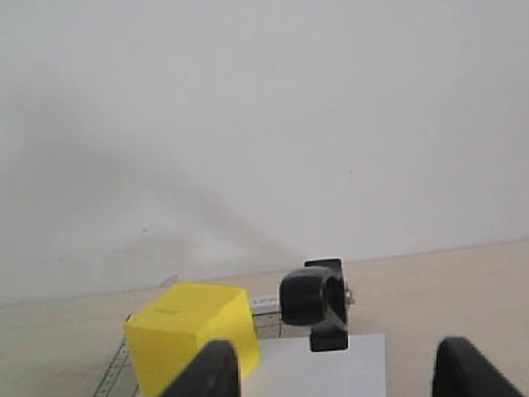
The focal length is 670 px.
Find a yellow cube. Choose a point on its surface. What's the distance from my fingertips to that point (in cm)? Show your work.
Where the fingertips would meet: at (335, 383), depth ≈ 12.0 cm
Yellow cube: at (197, 313), depth ≈ 45.0 cm
Ahead = object depth - fingertip depth = 45.0 - 12.0 = 33.0 cm
Right of the fingertips ≈ -9.4 cm
Down from the fingertips ≈ 4.0 cm
Straight-line distance = sqrt(ahead^2 + right^2 + down^2) = sqrt(33.0^2 + (-9.4)^2 + 4.0^2) = 34.5 cm
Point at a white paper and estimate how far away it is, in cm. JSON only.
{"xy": [301, 390], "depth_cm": 45.6}
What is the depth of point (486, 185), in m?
0.68
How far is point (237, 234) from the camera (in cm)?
70.0
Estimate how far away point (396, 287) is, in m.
0.65
